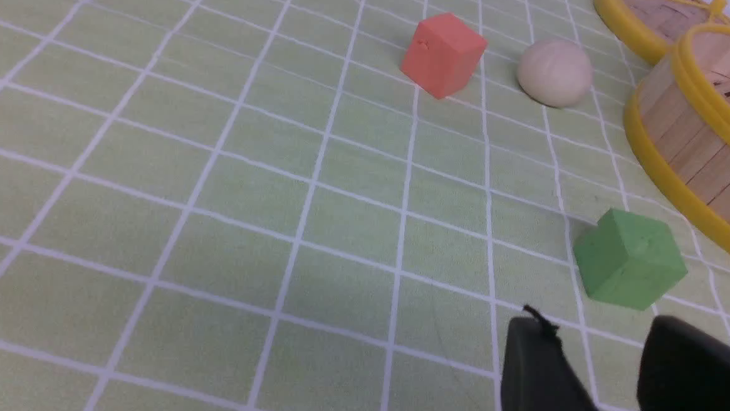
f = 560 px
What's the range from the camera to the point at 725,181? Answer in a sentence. The point at 725,181 is at a depth of 355 millimeters.
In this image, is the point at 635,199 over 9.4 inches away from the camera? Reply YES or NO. YES.
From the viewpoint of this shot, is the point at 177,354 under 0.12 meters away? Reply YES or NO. NO.
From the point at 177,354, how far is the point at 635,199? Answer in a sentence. From the point at 177,354 to the point at 635,199 it is 307 millimeters.
